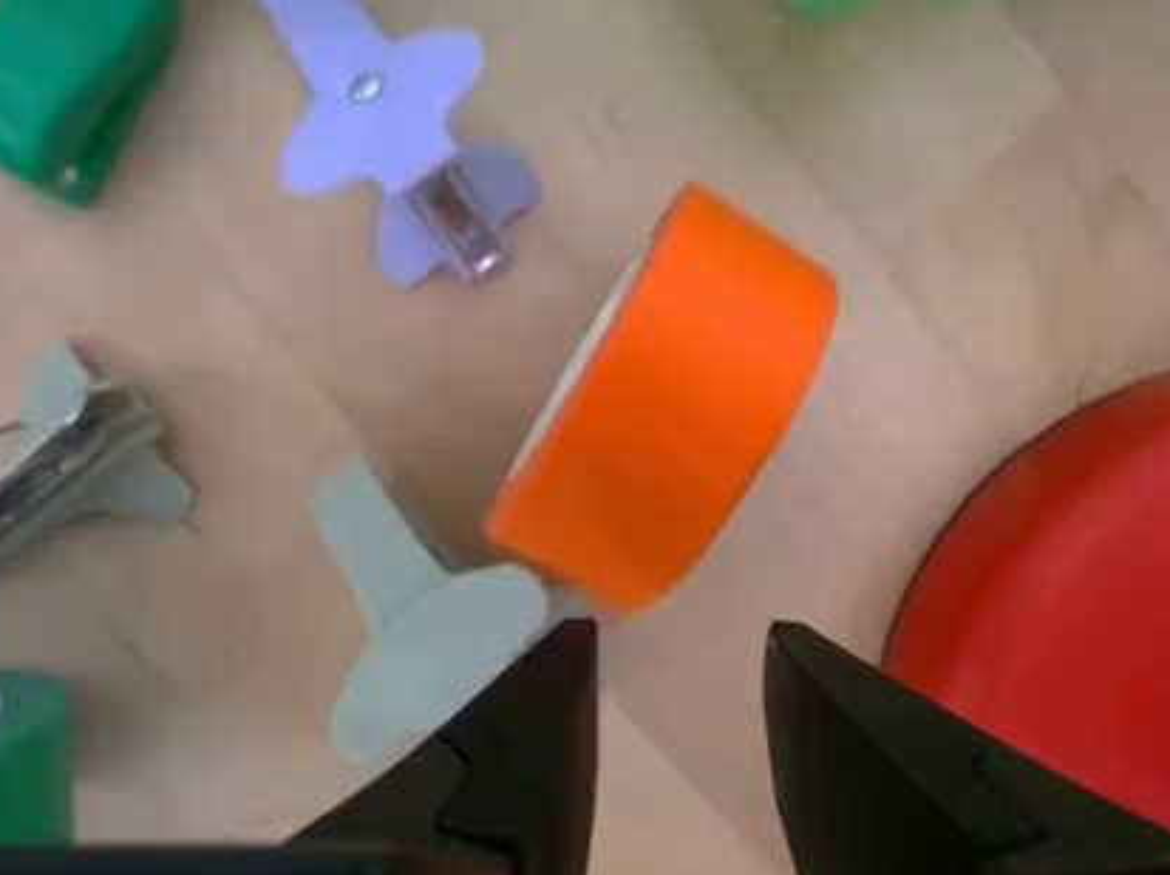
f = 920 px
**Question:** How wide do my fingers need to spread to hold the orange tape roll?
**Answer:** About 2.7 centimetres across.

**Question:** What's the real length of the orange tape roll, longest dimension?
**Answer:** It's 5.5 centimetres long.

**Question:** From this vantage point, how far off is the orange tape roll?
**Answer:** Looks like 11.4 centimetres.

